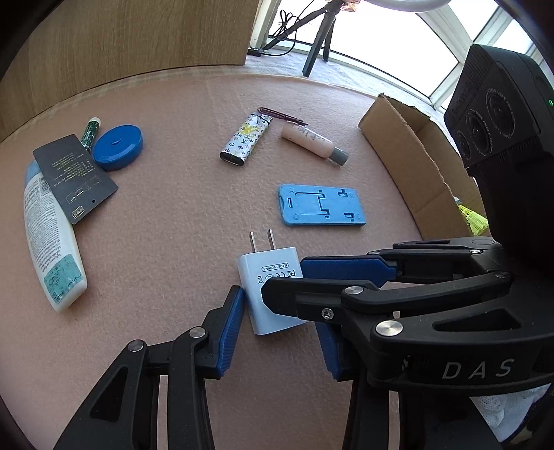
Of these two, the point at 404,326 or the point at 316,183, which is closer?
the point at 404,326

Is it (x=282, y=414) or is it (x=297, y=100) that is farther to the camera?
(x=297, y=100)

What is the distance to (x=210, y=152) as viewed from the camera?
6.69 inches

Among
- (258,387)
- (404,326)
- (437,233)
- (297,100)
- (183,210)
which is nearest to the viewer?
(404,326)

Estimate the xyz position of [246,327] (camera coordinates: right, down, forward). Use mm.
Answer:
(-20, 57, 124)

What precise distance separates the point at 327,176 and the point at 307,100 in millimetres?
149

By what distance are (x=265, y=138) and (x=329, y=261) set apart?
142 millimetres

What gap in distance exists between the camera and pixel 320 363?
4.97 inches

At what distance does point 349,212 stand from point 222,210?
0.11 m

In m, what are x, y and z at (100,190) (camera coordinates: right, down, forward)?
(-0.139, -0.036, 0.120)

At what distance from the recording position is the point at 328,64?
39.1cm

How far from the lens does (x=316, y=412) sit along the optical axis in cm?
11.0

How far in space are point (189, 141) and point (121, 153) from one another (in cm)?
6.5

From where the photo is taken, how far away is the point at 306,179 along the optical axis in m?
0.19

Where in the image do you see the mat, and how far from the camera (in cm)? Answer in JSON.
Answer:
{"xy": [166, 243], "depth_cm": 13.0}

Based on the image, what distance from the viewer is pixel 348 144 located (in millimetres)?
237

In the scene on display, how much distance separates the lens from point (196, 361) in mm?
62

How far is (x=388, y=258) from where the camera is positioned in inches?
4.35
